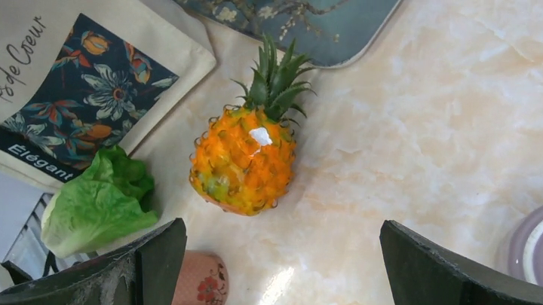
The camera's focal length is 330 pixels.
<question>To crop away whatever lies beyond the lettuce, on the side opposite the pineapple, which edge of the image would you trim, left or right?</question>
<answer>left</answer>
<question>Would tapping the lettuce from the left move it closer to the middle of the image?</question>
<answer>yes</answer>
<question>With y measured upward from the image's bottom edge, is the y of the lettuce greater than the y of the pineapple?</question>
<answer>no</answer>
